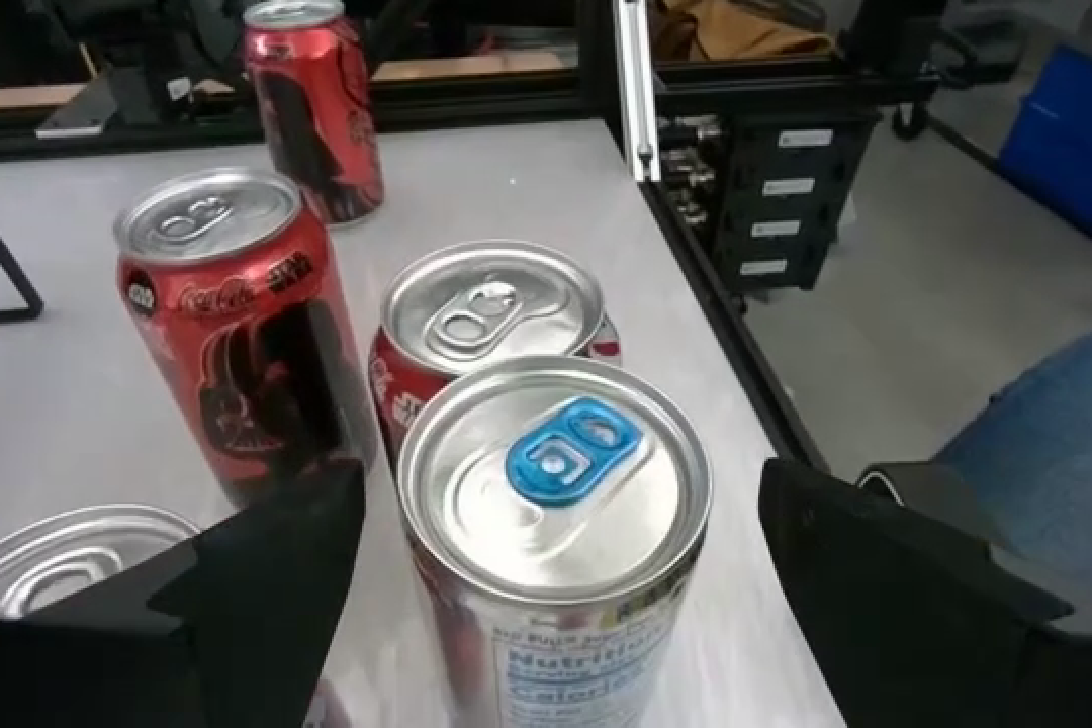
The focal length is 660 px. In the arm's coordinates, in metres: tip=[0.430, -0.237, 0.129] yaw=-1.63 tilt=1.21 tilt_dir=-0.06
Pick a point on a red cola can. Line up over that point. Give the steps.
Red cola can: at (229, 274)
Spot straight below the gripper: (557, 484)
Offset right in the picture ≈ -0.085 m
Offset up in the picture ≈ 0.084 m
Picture right, in the arm's axes = (cos(yaw), sin(yaw)) = (cos(-1.63), sin(-1.63)) = (-0.059, -0.998)
Picture up, in the arm's axes = (-sin(yaw), cos(yaw)) = (0.998, -0.059)
Move = offset right · picture right + offset up · picture up = -0.085 · (-0.059, -0.998) + 0.084 · (0.998, -0.059) = (0.089, 0.080) m
Goal = tip + move = (0.430, -0.237) + (0.089, 0.080) = (0.519, -0.157) m
Distance to move = √(0.089² + 0.080²) = 0.120 m
Lined up before the move (within 0.02 m)? 0.120 ≥ 0.02, so no
